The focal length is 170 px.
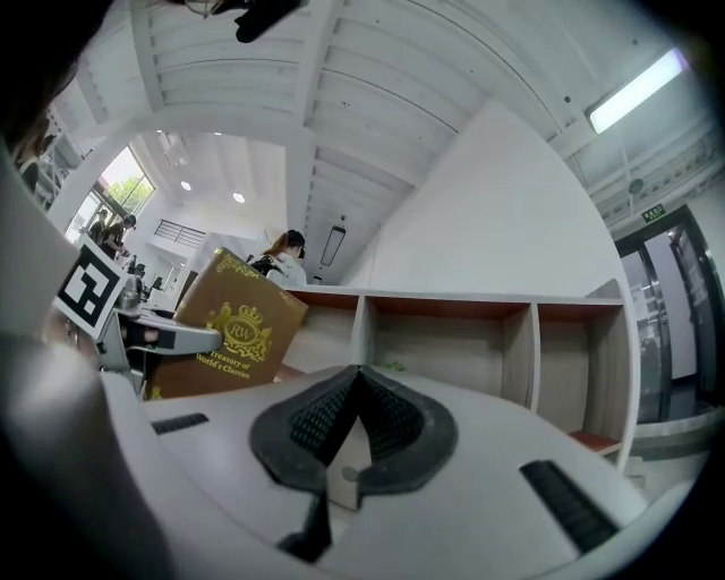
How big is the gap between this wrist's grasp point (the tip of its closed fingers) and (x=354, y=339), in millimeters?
198

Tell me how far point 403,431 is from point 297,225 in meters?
2.909

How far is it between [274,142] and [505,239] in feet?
6.375

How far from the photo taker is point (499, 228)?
2.053ft

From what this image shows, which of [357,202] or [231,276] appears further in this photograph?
[357,202]

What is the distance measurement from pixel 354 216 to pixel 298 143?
1.269 meters

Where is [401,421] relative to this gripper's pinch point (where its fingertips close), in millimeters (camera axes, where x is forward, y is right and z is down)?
(-39, 25, 13)

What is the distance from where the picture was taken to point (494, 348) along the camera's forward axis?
308 mm

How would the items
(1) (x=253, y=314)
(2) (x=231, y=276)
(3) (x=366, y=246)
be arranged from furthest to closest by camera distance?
(3) (x=366, y=246)
(1) (x=253, y=314)
(2) (x=231, y=276)

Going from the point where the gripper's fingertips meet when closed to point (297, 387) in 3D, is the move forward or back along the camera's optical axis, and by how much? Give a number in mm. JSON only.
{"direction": "back", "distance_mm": 32}

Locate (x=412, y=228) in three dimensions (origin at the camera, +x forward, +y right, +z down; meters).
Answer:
(1.470, 0.451, -0.498)

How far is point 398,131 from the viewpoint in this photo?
1.210 meters

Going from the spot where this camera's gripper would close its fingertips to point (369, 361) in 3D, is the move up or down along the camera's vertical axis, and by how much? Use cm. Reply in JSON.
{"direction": "down", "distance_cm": 12.3}

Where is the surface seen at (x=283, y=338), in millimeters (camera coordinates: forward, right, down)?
(236, -119, 82)

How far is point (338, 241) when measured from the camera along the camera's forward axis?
94.68 inches

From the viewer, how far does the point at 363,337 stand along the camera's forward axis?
12.69 inches

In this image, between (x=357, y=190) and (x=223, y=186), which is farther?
(x=223, y=186)

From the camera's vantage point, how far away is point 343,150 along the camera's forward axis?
1.296m

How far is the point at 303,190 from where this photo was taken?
1.894 m

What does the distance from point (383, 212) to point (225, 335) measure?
2326mm

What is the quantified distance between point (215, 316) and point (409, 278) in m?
1.244

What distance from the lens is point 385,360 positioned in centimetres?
38.3

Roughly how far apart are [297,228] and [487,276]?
2.726 meters

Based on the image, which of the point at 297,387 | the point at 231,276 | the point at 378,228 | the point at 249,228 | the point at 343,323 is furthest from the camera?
the point at 249,228

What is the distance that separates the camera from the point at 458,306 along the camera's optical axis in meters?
0.288

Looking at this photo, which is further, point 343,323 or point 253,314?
point 343,323

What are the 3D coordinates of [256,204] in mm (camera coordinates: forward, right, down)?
(3479, -2535, -1880)
